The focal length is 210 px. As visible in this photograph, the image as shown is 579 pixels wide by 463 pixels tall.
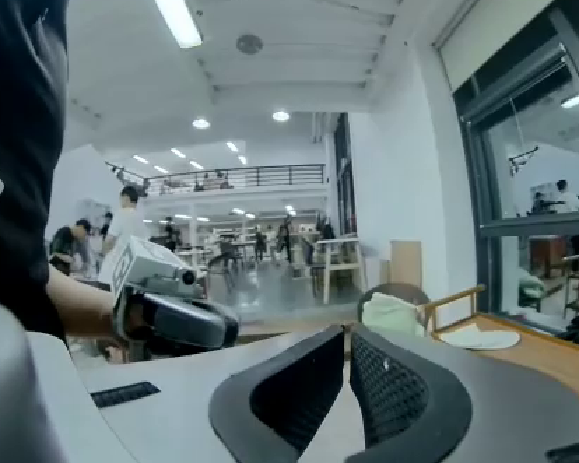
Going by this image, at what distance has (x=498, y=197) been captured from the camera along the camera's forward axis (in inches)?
38.26

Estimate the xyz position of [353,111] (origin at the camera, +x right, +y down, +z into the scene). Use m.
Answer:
(0.739, -1.522, 2.331)

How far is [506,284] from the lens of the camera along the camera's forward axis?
0.996 meters

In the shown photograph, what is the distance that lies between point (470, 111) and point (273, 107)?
2.111m

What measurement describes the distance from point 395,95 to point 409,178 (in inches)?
34.07

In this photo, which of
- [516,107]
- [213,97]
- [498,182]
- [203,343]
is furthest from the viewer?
[213,97]

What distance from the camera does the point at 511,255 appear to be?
996 mm

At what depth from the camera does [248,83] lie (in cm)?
229.2

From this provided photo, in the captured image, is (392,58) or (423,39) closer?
(423,39)

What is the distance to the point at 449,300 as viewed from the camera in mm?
706

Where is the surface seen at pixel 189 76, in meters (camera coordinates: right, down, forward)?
(-1.109, -1.546, 1.867)

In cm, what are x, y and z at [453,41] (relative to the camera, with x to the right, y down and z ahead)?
(110.5, -142.9, 89.3)

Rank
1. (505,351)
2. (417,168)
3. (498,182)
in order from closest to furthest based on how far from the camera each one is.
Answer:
(505,351) < (498,182) < (417,168)

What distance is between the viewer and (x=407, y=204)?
159.0 centimetres

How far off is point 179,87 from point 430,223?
3010 millimetres

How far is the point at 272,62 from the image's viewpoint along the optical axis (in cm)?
192.9

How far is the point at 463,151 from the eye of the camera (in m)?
1.070

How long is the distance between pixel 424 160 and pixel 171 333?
163.2 centimetres

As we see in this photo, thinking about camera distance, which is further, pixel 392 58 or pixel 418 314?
pixel 392 58

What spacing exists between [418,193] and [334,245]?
1.266 m

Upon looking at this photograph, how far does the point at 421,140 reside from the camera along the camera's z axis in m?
1.262

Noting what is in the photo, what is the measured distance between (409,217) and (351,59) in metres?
1.803

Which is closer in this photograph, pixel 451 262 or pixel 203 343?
pixel 203 343
